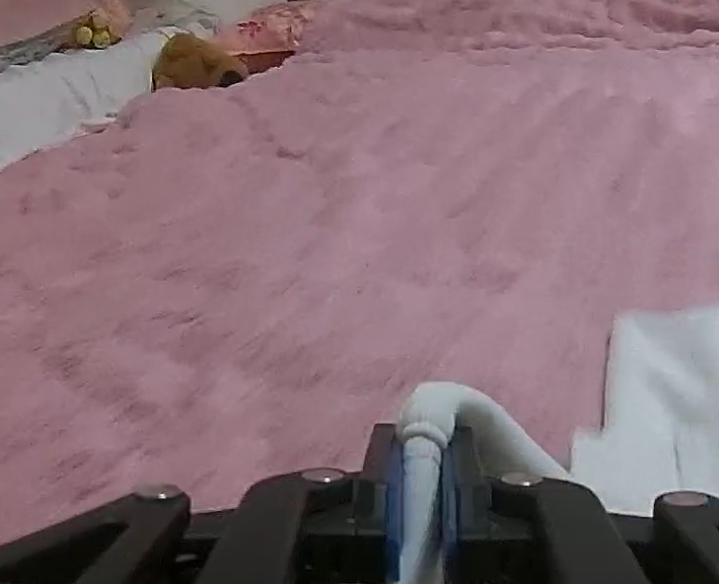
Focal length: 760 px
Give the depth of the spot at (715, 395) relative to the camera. Around 0.373 metres.
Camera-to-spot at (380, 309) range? Around 0.521 metres.
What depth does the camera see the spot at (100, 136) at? Around 1.142 metres.
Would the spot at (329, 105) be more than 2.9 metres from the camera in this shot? No.
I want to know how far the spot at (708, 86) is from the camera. Around 1.010 metres.
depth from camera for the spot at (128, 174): Around 0.928 metres.
